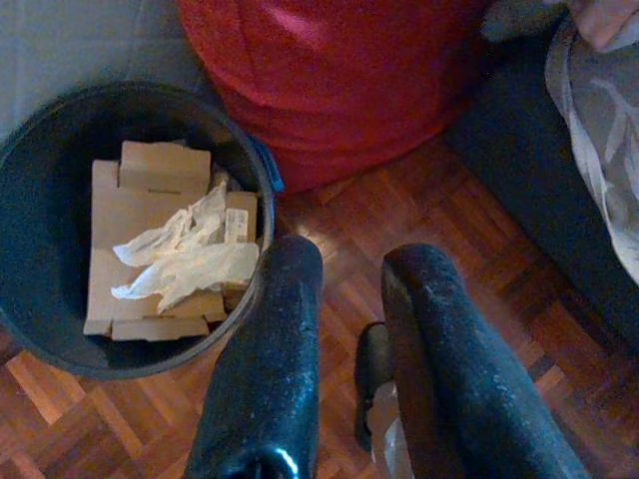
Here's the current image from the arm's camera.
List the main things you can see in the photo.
round dark bin, flattened cardboard, crumpled tissue, red fabric item, wooden floor, gripper fingers
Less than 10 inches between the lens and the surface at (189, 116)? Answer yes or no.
no
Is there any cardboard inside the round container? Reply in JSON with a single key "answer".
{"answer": "yes"}
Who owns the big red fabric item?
Can't tell from the photo
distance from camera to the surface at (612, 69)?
That's 14.3 inches.
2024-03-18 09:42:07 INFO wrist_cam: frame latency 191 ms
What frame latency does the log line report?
191 ms
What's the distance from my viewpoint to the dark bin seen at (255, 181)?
Looks like 19.6 inches.
